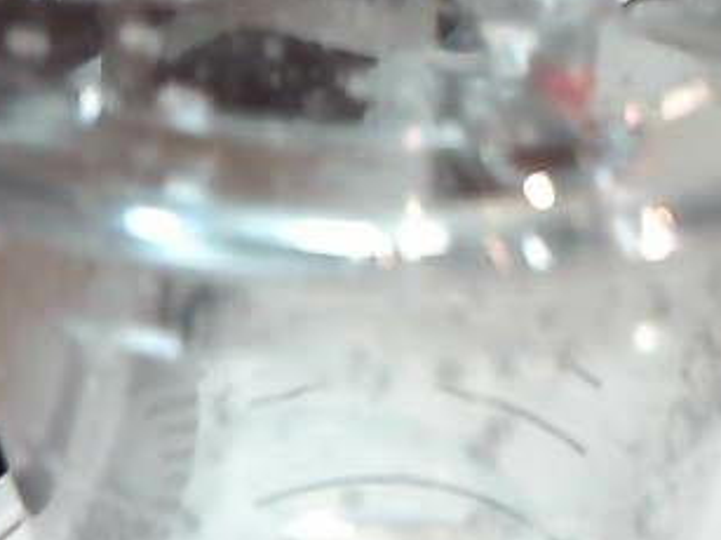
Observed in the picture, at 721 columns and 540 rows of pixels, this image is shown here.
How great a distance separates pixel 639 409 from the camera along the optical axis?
0.911 ft

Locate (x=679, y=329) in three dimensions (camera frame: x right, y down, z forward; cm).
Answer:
(9.4, 1.8, 30.8)

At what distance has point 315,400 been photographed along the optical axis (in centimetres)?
28.1

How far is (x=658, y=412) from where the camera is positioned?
0.907 ft

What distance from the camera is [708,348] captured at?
0.986ft

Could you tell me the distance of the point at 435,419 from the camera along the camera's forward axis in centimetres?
27.4

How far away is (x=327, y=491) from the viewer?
0.252 m

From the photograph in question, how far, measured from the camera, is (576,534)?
239mm

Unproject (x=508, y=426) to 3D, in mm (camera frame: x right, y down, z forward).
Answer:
(38, 40, 272)

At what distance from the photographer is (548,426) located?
0.893ft

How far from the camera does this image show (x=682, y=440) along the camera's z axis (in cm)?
26.7
